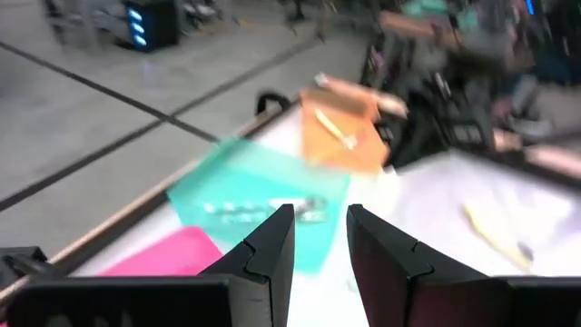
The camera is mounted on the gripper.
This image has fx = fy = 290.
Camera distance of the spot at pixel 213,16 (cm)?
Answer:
~390.7 centimetres
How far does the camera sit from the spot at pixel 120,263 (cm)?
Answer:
~33.3 centimetres
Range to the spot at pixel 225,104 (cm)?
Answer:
~243.8 centimetres
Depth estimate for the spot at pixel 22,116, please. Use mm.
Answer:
~2025 millimetres
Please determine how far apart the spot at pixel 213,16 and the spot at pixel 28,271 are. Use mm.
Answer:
~4203 millimetres
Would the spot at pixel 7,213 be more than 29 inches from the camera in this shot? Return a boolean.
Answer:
true
